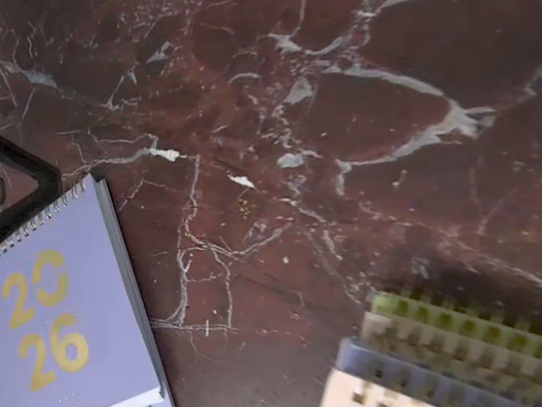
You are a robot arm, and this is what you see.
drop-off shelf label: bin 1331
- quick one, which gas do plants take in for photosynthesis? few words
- Carbon dioxide
- How far back from the lens is the surface at 402,72? A rough figure will do.
- about 11 inches
- What's the camera depth reading for the single lilac calendar at pixel 80,357? A rough figure will do.
- about 12 inches
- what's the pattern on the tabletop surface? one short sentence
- It's dark reddish-brown with irregular pale veins running through it.
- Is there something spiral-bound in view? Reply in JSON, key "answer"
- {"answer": "yes"}
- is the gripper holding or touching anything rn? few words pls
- Nothing that I can see
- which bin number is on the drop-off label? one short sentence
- The drop-off label says bin 1331.
